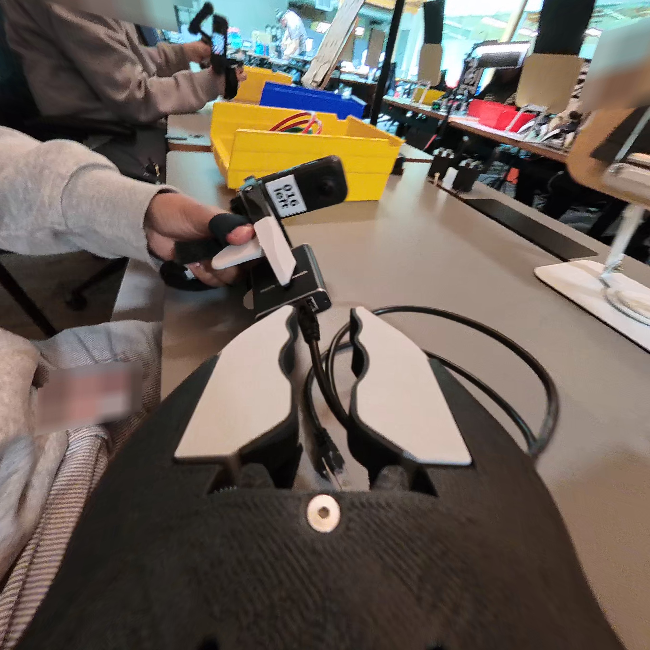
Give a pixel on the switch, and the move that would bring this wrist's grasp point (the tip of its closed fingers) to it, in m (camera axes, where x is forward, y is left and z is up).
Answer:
(306,260), offset (0.056, 0.014, 0.041)

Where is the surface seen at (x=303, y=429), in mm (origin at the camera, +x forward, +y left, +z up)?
(192, 15, -73)

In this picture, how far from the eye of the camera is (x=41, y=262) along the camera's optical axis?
1351 millimetres

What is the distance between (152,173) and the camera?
2.112 feet

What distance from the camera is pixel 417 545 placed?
4.7 cm

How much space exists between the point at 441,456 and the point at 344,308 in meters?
0.232

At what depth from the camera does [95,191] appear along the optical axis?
23.8 centimetres

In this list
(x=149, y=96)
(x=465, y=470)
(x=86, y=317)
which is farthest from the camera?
(x=86, y=317)

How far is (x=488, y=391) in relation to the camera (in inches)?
9.19

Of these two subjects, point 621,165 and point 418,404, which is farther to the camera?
point 621,165

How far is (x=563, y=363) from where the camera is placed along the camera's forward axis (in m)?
0.272

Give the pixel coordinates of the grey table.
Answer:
[422,246]

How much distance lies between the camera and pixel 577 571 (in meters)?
0.047

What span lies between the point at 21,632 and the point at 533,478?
0.274 m

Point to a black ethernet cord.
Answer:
[516, 347]

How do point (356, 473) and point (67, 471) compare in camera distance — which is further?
point (67, 471)

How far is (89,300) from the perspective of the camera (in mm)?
1202

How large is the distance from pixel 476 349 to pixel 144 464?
11.16 inches

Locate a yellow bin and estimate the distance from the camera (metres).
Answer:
(299, 154), 0.413 metres

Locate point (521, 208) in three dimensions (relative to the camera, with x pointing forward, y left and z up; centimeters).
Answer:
(62.6, -45.0, 26.8)

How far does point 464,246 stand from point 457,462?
451 mm
